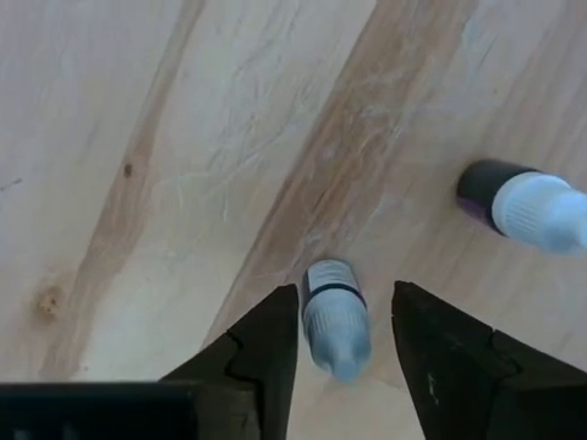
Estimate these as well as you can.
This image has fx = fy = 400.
I'd like to know the distance between pixel (296, 412) and pixel (522, 367).
[1] 10.9 centimeters
[2] 5.6 centimeters
Answer: [1] 10.9 centimeters
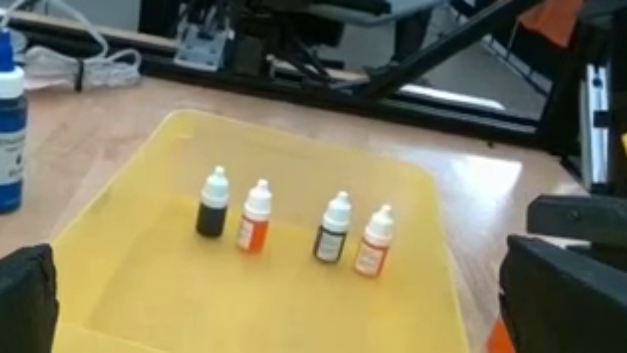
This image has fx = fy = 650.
I'd like to know the distance between pixel (269, 338) and pixel (379, 102).
[1] 15.3 centimeters
[2] 44.0 centimeters
[3] 9.0 centimeters
[4] 25.9 centimeters
Answer: [2] 44.0 centimeters
